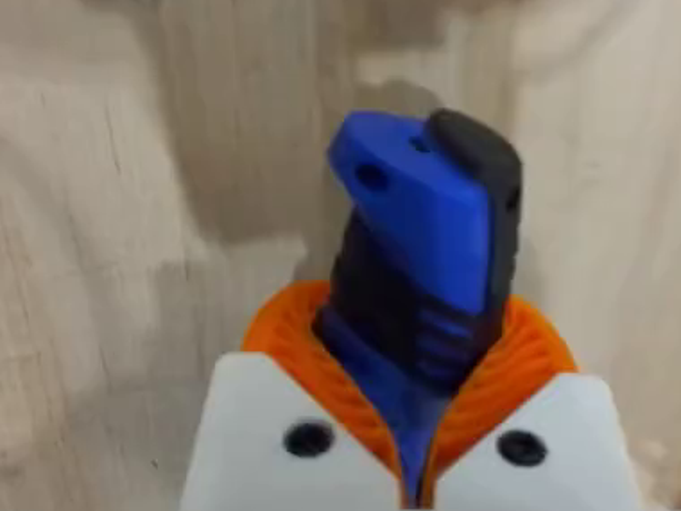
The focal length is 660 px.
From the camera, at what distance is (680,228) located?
0.29 metres

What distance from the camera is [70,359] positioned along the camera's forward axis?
24.4 cm

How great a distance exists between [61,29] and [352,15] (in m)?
0.08

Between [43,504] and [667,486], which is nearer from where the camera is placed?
[43,504]

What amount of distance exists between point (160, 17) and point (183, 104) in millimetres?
26

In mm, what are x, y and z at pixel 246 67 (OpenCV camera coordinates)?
(-29, -59, 208)

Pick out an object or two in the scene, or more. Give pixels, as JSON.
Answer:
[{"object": "blue screwdriver", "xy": [414, 246]}]

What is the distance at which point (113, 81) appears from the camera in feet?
0.66

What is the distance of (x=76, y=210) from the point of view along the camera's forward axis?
0.22 meters

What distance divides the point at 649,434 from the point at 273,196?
27.0cm

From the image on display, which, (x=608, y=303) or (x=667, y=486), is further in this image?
(x=667, y=486)

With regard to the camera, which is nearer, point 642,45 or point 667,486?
point 642,45

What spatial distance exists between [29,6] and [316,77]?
82mm

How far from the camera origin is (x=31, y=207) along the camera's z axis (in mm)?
214

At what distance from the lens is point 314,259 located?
0.812ft

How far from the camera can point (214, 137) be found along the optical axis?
0.22m

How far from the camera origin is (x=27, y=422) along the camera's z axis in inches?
9.98

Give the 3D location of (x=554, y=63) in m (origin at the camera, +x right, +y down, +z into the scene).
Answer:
(0.078, -0.070, 0.233)
